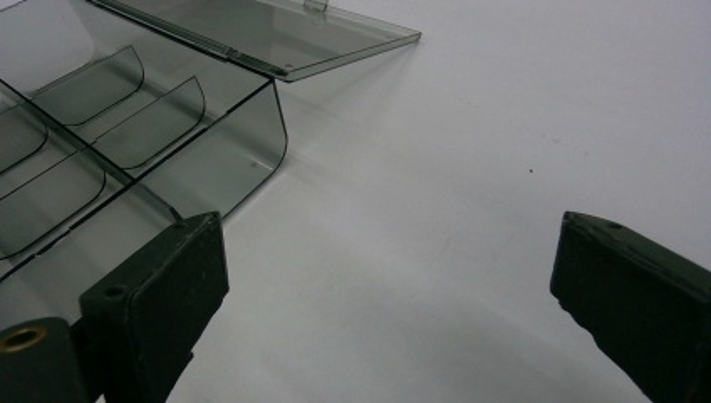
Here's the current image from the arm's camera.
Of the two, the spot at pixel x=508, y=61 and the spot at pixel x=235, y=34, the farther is the spot at pixel x=235, y=34.
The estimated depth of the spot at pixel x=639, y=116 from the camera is 179 mm.
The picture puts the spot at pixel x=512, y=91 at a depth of 198 mm.
